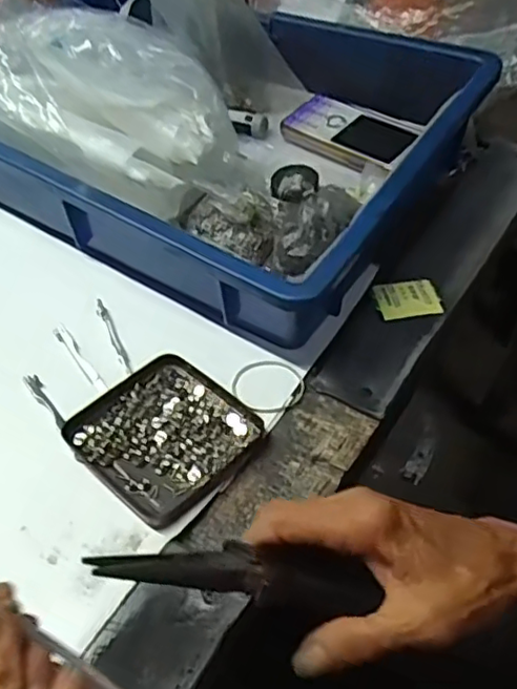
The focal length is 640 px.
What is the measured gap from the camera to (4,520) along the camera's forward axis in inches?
14.41

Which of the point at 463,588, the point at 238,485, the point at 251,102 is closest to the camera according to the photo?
the point at 463,588

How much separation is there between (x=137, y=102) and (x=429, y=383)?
33.28 inches

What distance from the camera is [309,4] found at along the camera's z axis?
631mm

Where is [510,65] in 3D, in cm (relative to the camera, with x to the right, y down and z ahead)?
(21.2, -23.3, 59.1)

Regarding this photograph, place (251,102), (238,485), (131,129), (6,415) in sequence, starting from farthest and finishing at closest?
(251,102) → (131,129) → (6,415) → (238,485)

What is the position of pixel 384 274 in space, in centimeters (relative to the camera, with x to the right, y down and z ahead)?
(9.4, -5.1, 50.3)

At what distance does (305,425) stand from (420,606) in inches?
6.87

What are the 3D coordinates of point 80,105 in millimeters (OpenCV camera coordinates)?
(-138, -182, 509)

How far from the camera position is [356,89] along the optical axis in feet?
2.029

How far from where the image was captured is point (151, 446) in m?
0.395

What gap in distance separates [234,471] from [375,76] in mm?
393

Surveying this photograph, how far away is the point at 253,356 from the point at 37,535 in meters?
0.187

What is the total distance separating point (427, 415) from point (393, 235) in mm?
727

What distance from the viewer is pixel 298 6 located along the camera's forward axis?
2.072ft

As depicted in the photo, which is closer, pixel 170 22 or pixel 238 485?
pixel 238 485

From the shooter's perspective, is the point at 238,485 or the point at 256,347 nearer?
the point at 238,485

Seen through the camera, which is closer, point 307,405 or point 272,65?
point 307,405

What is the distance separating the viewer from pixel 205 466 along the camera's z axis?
0.386 m

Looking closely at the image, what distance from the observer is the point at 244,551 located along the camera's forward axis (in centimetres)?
27.1

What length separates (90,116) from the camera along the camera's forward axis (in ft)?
1.690

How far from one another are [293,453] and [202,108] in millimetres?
277

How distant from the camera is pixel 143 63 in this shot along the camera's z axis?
0.492 meters
